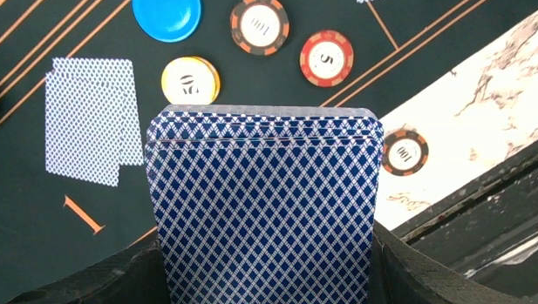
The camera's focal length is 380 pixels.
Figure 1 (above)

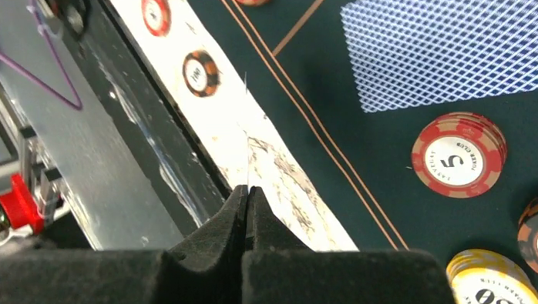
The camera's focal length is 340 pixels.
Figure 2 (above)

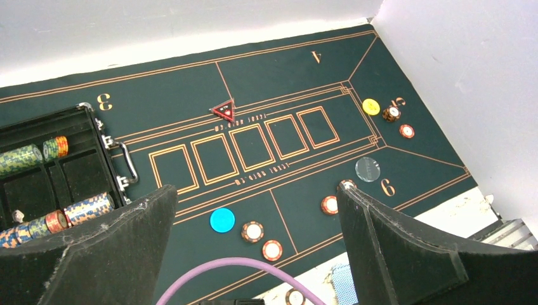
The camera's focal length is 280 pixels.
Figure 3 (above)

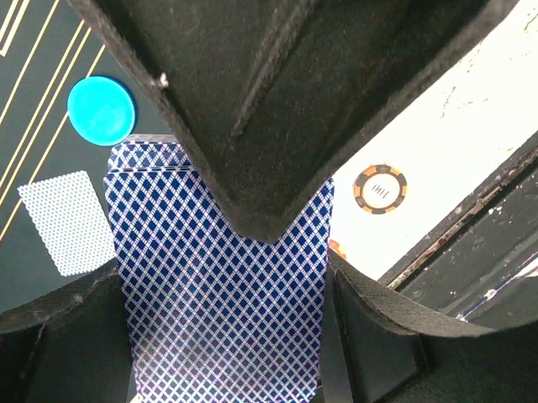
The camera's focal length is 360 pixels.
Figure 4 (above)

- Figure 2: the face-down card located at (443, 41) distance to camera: 0.16 m.
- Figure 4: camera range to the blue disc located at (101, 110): 0.26 m.
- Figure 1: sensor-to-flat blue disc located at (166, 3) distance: 0.29 m.
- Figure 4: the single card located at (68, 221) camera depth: 0.30 m.
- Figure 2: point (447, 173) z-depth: 0.17 m.
